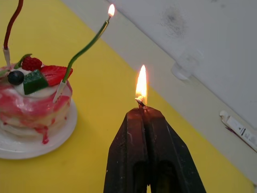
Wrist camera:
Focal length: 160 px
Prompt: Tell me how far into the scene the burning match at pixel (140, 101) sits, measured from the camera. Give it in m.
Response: Approximately 0.104 metres.

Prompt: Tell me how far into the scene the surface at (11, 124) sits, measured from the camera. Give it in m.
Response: Approximately 0.163 metres.

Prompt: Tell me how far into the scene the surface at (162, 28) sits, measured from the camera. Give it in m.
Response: Approximately 0.708 metres.

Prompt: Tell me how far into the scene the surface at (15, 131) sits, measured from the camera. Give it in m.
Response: Approximately 0.169 metres.

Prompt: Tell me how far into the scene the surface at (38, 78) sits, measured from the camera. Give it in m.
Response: Approximately 0.152 metres.

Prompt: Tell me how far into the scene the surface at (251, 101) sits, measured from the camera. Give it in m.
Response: Approximately 0.605 metres.

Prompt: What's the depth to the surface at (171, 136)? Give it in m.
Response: That's 0.068 metres.

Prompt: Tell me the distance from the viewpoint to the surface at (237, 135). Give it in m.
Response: Roughly 0.519 metres.

